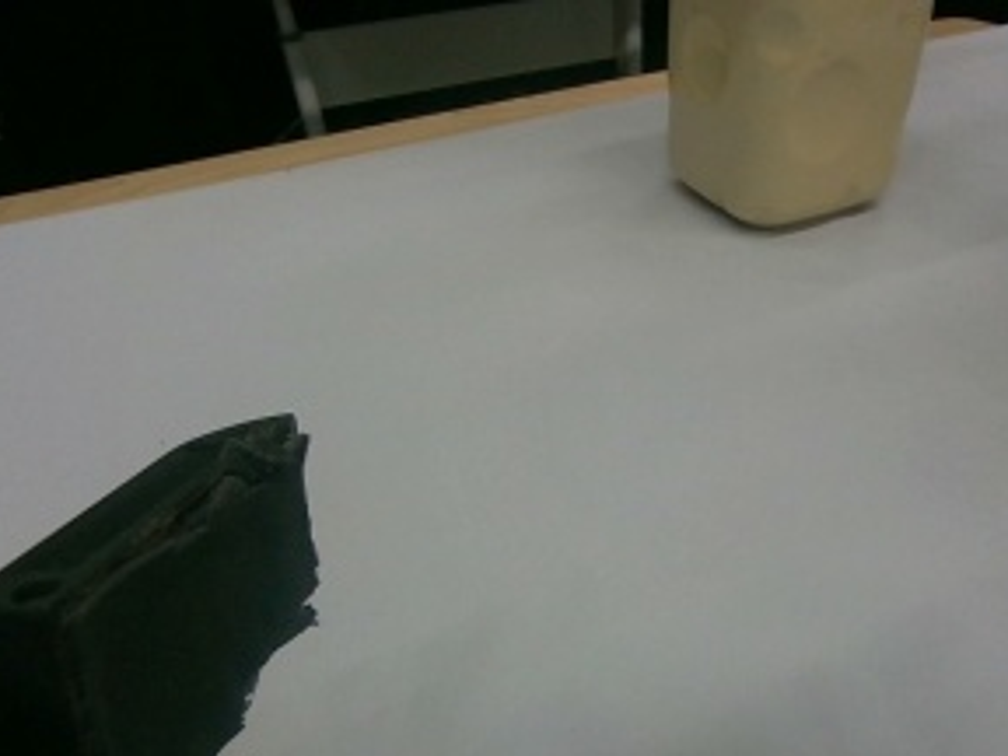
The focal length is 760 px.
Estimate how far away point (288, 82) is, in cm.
152.5
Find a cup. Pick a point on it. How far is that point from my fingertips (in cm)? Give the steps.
Where the fingertips would meet: at (677, 471), depth: about 11.4 cm
Cup: at (792, 106), depth: about 28.3 cm
Forward = object depth - fingertip depth = 28.3 - 11.4 = 16.9 cm
Right of the fingertips: about 5.7 cm
Down from the fingertips: about -12.5 cm
Total distance = sqrt(forward^2 + right^2 + down^2) = sqrt(16.9^2 + 5.7^2 + (-12.5)^2) = 21.8 cm
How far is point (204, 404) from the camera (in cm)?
24.3
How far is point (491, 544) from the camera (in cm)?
19.7
